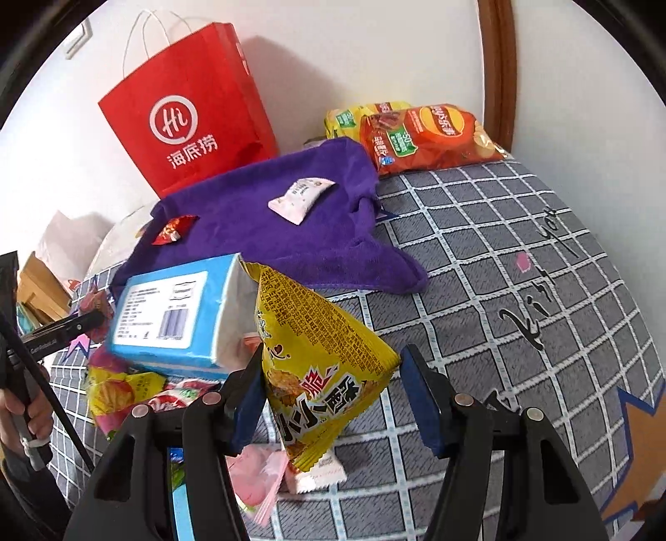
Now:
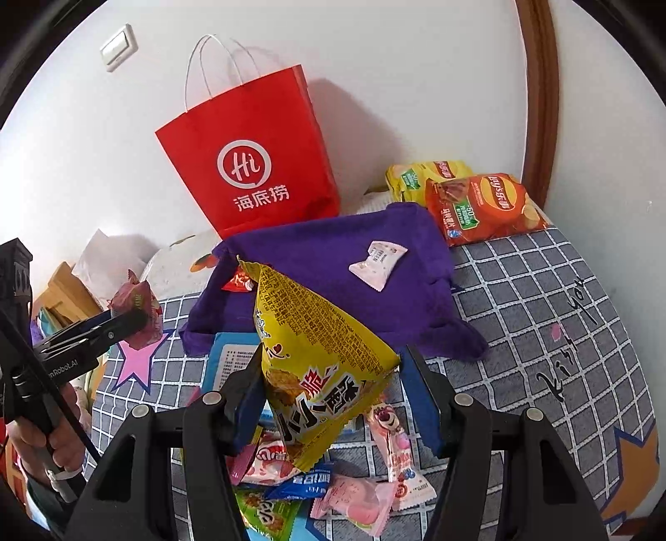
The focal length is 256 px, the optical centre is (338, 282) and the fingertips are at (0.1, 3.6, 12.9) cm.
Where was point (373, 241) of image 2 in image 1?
[299, 179]
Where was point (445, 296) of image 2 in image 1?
[367, 219]
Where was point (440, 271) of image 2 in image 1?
[360, 191]
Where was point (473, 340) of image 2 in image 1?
[406, 268]
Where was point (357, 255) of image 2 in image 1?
[279, 192]
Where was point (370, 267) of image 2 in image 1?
[288, 200]
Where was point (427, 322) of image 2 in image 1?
[345, 250]
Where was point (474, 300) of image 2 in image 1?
[411, 226]
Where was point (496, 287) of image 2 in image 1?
[440, 213]
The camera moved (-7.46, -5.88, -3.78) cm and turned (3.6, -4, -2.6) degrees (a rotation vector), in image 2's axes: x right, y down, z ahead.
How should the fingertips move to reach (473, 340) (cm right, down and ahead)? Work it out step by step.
In image 1: (406, 268)
Lens distortion: too large to triangulate
Estimated depth ≈ 23.4 cm
Right of the camera ≈ 14.0 cm
Down from the camera ≈ 5.9 cm
From the fingertips = (right, down, depth) - fingertips = (14.0, 5.9, 23.4) - (0.1, 3.6, 12.9) = (13.9, 2.3, 10.5) cm
Would the fingertips close on that exact spot? no
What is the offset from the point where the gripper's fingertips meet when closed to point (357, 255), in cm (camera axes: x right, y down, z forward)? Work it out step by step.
In image 1: (279, 192)
Lens distortion: small
Corrected for the turn = (279, 192) rotated by (-3.6, 4, 2.6) degrees = (302, 209)
Shift in x = 302 - 357 = -55 px
Pixels from centre = 302 - 338 = -36 px
Depth = (focal length × move right - pixels from centre × move ahead) / shift = (256 × (-7.46) - (-36) × (-3.78)) / (-55) = (-1909.76 - 136.08) / (-55) = -2045.84 / (-55) = 37.2 cm
Right of the camera = (x - centre x) × depth / focal length = (357 - 338) × 37.2 / 256 = 2.8 cm
Down from the camera = (y - centre y) × depth / focal length = (255 - 282) × 37.2 / 256 = -3.9 cm
From the fingertips = (right, down, depth) - fingertips = (2.8, -3.9, 37.2) - (0.1, 3.6, 12.9) = (2.7, -7.5, 24.3) cm
Would the fingertips close on that exact spot? no
